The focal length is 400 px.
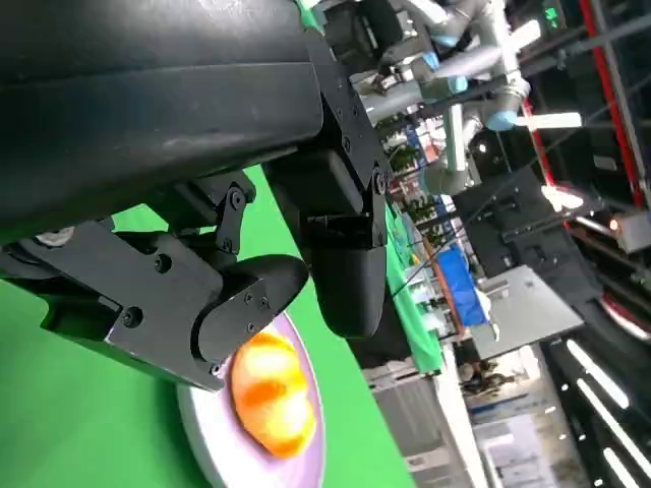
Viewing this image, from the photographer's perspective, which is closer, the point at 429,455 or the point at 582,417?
the point at 429,455

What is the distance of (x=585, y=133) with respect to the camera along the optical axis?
554.4cm

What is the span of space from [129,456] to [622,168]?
5.988 m

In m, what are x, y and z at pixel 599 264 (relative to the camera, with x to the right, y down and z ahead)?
(3.799, 0.275, 5.613)

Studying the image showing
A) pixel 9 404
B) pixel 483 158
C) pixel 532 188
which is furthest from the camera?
pixel 483 158

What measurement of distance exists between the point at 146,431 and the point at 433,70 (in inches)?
63.24

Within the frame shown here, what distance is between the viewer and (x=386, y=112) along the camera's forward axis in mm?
1668

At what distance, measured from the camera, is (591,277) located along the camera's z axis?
2.143 meters

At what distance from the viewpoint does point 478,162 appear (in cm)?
593.9

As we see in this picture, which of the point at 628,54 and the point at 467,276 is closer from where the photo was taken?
the point at 467,276

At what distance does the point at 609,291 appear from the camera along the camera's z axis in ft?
17.787

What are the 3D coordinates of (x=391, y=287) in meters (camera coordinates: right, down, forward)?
(0.164, 0.114, 1.098)

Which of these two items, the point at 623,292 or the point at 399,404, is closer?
the point at 399,404

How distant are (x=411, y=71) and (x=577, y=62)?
4.565m

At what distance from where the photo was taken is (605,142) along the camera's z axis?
5014mm

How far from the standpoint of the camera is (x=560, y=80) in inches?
210.30

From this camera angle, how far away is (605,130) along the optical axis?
16.166ft

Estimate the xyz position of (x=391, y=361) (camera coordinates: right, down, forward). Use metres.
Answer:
(0.174, 0.338, 1.163)

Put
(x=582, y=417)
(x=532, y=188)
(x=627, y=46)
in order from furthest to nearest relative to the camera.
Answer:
(x=582, y=417) → (x=627, y=46) → (x=532, y=188)

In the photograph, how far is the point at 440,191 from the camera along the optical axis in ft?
5.657

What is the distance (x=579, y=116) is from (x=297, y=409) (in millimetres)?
6234

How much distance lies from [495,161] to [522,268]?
457.9 centimetres

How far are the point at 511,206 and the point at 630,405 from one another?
388.2cm
